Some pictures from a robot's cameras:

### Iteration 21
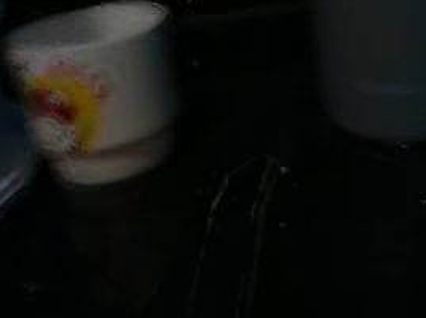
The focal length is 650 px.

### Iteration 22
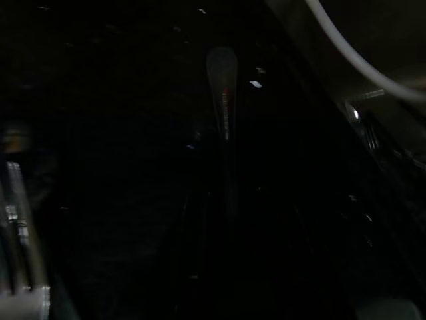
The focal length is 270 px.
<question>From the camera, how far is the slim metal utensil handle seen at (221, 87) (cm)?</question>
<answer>Looking through the camera, the slim metal utensil handle seen at (221, 87) is about 12.9 cm away.</answer>
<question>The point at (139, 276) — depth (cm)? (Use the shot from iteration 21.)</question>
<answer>As far as I can tell, the point at (139, 276) is 30.3 cm from the camera.</answer>
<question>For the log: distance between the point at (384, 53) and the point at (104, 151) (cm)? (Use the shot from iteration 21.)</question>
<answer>The point at (384, 53) and the point at (104, 151) sit about 16.6 cm from each other.</answer>
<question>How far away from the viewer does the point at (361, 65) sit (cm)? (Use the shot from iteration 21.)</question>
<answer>The point at (361, 65) has a depth from the camera of 36.8 cm.</answer>
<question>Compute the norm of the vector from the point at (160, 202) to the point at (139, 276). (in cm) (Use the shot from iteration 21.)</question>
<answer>The distance from the point at (160, 202) to the point at (139, 276) is 6.1 cm.</answer>
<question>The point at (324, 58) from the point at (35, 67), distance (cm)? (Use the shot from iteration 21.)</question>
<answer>The 3D distance between the point at (324, 58) and the point at (35, 67) comes to 16.4 cm.</answer>
